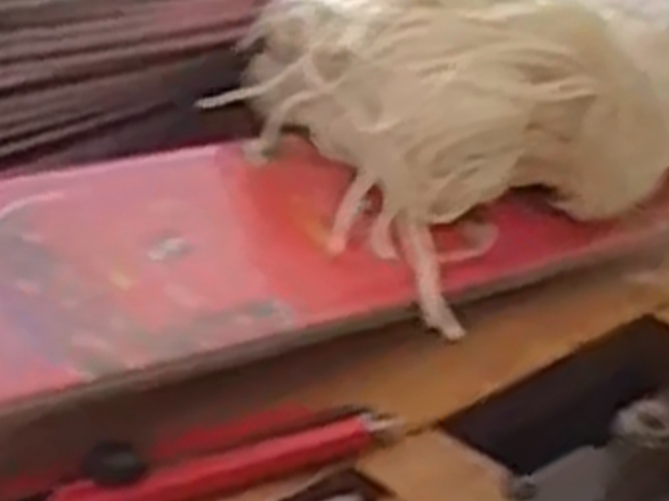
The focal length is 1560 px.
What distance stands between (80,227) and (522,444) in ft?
0.607

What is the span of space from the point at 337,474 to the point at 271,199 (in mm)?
135

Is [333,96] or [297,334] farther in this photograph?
[333,96]

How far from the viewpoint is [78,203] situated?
562 millimetres

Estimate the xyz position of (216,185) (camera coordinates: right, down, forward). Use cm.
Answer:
(-4.7, -2.5, 61.2)

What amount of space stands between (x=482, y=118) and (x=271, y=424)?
17.5cm

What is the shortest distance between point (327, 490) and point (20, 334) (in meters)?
0.115

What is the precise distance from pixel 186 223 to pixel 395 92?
0.108 meters

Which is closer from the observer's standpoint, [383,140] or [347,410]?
[347,410]

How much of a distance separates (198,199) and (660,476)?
202 millimetres

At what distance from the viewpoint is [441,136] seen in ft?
2.051

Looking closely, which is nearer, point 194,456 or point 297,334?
point 194,456

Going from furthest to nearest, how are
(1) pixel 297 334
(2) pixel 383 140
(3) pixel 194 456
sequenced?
1. (2) pixel 383 140
2. (1) pixel 297 334
3. (3) pixel 194 456

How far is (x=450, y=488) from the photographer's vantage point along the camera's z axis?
1.759ft

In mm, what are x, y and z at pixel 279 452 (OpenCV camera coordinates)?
(-18, 67, 516)

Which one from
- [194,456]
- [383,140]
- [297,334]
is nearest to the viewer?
[194,456]

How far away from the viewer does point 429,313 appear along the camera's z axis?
0.607 meters

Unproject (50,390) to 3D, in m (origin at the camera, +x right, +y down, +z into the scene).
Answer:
(-0.085, 0.042, 0.464)

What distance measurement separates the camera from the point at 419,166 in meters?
0.626

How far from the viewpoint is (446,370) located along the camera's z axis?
601mm

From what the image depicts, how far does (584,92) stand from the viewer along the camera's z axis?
65.0cm

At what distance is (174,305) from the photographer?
1.756 ft

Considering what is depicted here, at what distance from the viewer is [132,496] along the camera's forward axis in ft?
1.579
